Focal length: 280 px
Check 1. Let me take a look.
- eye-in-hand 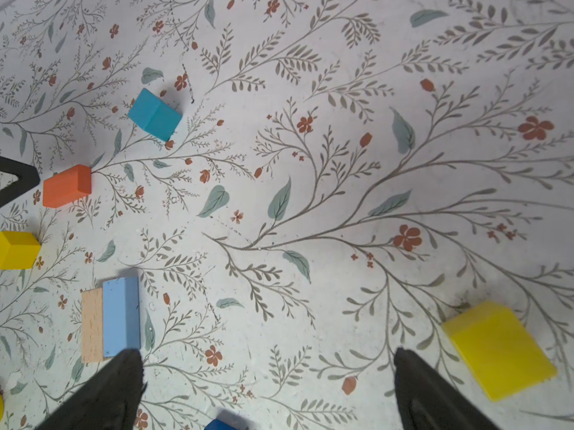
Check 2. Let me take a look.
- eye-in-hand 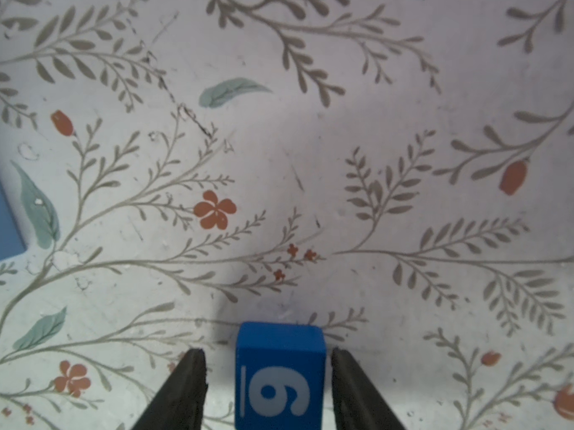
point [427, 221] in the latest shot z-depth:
10.1 centimeters.
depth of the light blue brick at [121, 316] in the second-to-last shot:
23.5 centimeters.
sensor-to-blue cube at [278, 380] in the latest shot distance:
9.3 centimeters.
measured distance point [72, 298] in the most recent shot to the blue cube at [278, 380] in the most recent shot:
8.4 centimeters.
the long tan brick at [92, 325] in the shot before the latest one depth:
24.5 centimeters.
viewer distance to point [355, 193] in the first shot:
19.9 centimeters.
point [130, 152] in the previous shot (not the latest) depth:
28.2 centimeters.
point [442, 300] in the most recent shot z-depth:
10.5 centimeters.
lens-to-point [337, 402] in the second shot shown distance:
9.1 centimeters.
